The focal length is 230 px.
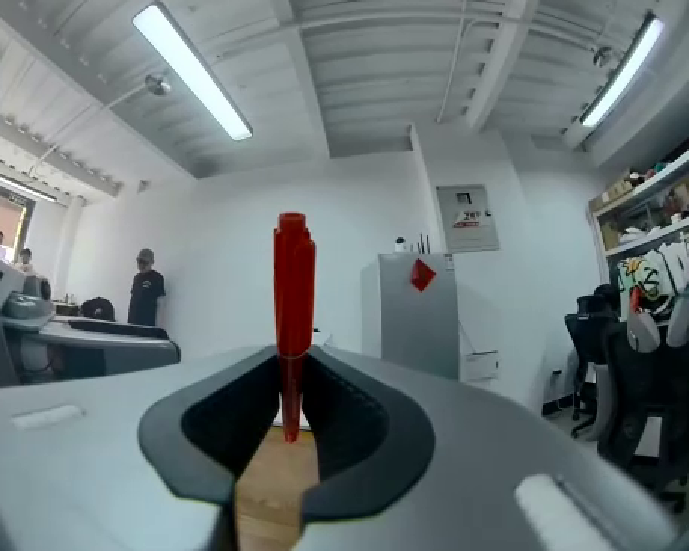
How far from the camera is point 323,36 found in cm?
101.9

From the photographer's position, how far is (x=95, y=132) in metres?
1.222

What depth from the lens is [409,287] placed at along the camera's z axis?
1.393m

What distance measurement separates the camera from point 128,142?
1.555 metres

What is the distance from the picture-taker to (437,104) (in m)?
1.713

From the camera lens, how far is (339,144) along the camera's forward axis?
2190 mm

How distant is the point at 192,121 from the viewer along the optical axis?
153.3cm

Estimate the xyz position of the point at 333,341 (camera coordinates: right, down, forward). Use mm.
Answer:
(-78, 556, 1920)

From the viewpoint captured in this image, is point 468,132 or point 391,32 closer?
point 391,32

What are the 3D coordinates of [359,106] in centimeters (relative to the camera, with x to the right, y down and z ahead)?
(19.8, -146.2, 169.5)

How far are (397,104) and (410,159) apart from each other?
547 millimetres

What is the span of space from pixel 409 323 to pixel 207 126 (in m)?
2.414

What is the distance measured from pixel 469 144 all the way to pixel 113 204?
16.148 ft

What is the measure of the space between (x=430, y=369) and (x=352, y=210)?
1.415 m

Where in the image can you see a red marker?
(291,305)

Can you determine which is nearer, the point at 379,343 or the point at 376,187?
the point at 379,343

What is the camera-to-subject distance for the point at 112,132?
1.318m

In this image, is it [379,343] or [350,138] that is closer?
[379,343]
